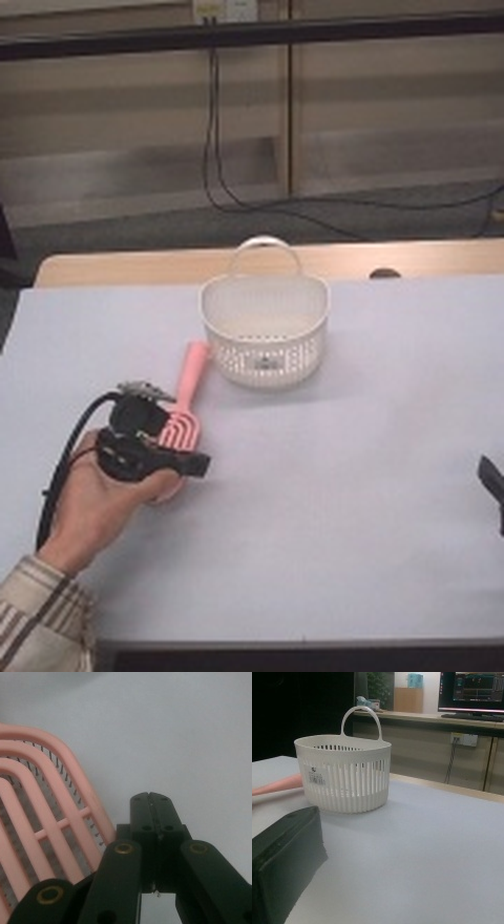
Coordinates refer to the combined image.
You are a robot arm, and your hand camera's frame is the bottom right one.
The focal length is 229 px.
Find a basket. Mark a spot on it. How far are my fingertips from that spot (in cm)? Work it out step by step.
Where the fingertips would meet: at (431, 815), depth: about 11.2 cm
Basket: at (342, 775), depth: about 32.4 cm
Ahead = object depth - fingertip depth = 32.4 - 11.2 = 21.2 cm
Right of the fingertips: about -10.8 cm
Down from the fingertips: about -4.1 cm
Straight-line distance = sqrt(ahead^2 + right^2 + down^2) = sqrt(21.2^2 + (-10.8)^2 + (-4.1)^2) = 24.1 cm
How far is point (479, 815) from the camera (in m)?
0.374
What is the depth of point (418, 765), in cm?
167.8
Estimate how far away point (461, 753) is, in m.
1.514
